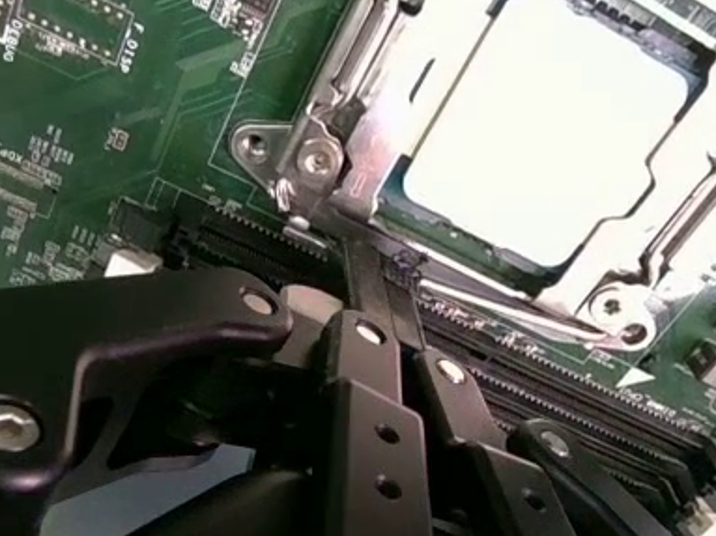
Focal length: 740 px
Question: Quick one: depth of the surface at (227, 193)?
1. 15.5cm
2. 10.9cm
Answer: 1.

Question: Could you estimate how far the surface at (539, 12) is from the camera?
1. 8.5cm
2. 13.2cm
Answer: 2.

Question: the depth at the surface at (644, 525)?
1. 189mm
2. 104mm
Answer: 2.

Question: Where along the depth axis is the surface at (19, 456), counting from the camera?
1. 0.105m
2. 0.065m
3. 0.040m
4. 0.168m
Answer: 2.

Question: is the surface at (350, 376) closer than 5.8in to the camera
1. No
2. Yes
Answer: 2.

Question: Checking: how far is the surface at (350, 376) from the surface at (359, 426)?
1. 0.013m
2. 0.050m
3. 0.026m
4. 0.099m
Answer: 1.

